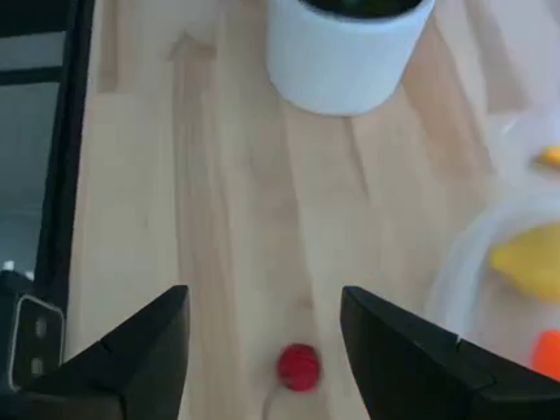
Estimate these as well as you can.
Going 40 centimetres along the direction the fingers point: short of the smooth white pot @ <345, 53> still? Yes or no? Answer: no
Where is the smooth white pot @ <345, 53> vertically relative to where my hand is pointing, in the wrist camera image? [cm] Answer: up 6.7 centimetres
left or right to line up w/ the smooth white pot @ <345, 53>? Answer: right
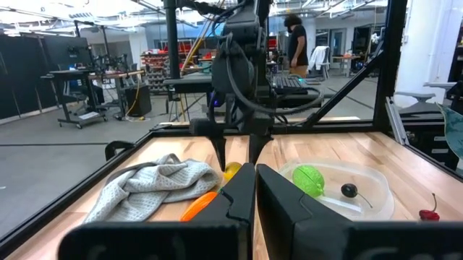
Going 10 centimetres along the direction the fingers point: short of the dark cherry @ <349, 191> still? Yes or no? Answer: yes
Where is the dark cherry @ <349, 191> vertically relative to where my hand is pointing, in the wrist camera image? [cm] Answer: down 17.2 centimetres
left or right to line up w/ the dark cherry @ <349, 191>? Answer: right
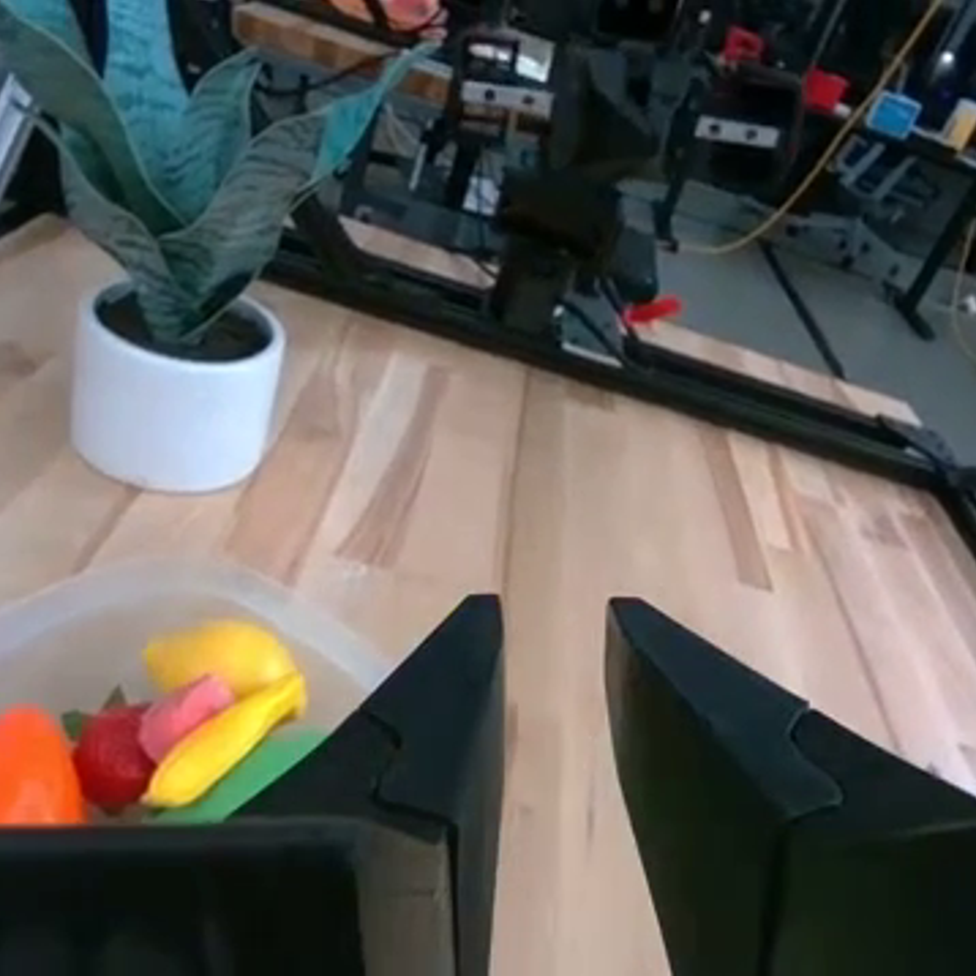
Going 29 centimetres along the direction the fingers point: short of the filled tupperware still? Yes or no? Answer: no
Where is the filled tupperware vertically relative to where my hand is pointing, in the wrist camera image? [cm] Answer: down 11.1 centimetres
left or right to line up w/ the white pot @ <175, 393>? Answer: left
